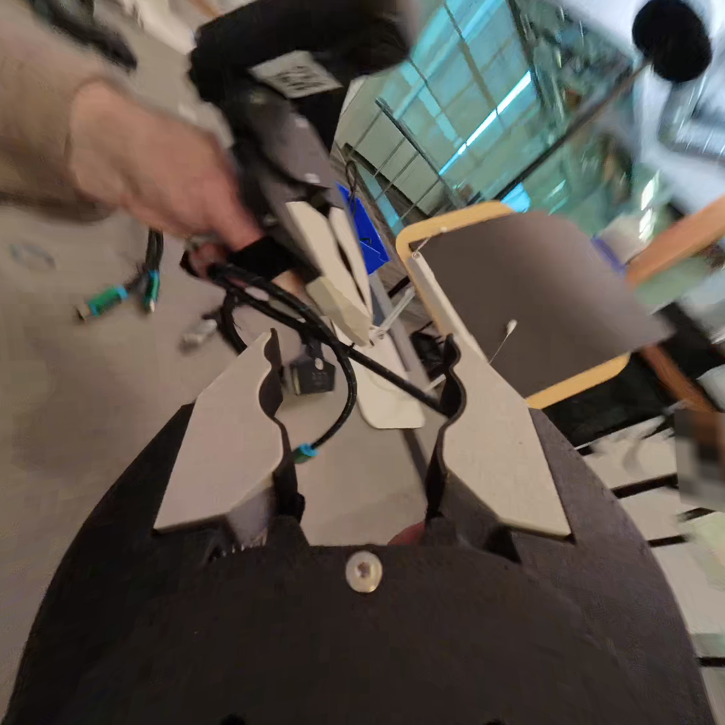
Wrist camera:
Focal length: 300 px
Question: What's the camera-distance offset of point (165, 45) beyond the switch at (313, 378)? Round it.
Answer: 18 inches

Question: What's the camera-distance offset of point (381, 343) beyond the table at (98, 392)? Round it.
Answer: 15 inches

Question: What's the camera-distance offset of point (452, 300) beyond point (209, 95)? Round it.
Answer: 11 inches

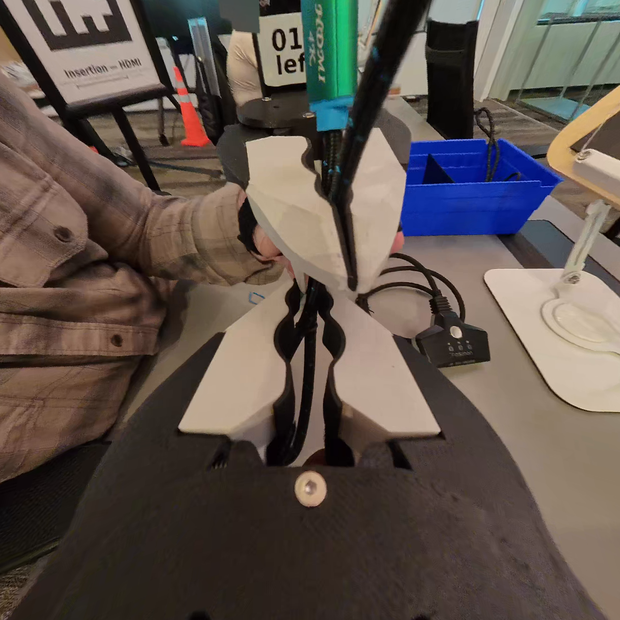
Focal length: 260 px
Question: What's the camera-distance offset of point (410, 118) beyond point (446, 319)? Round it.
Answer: 36 inches

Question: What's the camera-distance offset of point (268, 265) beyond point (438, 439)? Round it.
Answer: 8 inches

